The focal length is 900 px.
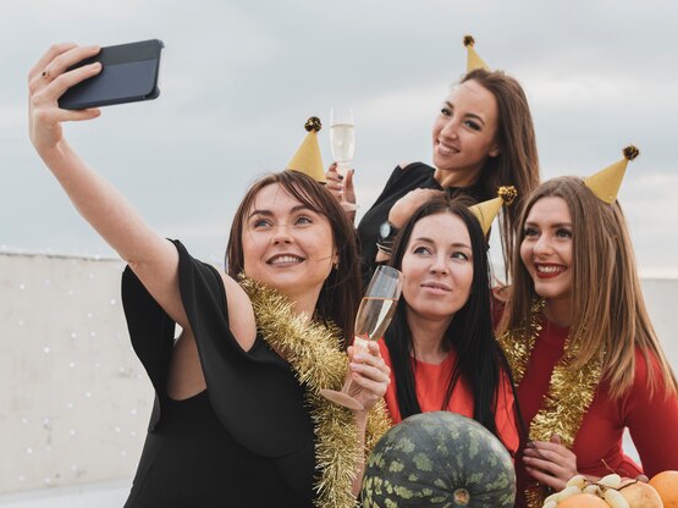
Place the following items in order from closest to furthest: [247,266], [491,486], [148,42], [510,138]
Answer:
[148,42], [491,486], [247,266], [510,138]

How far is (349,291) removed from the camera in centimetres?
241

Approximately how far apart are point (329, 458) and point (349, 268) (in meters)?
0.55

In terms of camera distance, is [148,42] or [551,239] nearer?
[148,42]

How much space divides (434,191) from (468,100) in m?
0.64

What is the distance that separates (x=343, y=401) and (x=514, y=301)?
1.26 m

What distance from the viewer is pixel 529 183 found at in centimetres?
399

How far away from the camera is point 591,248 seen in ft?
9.53

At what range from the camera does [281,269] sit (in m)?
2.16

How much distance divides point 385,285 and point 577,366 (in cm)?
120

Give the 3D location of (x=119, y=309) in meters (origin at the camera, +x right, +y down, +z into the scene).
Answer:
(-1.74, 0.44, 7.11)

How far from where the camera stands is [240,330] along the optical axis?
6.59 feet

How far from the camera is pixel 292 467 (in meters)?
2.02

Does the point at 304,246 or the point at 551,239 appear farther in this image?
the point at 551,239

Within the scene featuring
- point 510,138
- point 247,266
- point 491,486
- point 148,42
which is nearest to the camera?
point 148,42

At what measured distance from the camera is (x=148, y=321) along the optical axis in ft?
6.33

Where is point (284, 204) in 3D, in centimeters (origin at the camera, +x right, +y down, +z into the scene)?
(-13, -12, 219)

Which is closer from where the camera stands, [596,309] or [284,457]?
[284,457]

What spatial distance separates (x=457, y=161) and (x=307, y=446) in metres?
2.23

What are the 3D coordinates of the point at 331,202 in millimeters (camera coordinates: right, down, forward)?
(-19, -132, 2276)

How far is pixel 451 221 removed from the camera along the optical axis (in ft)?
8.75

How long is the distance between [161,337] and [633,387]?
1.69m

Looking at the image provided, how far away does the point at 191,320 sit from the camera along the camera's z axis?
1817 millimetres
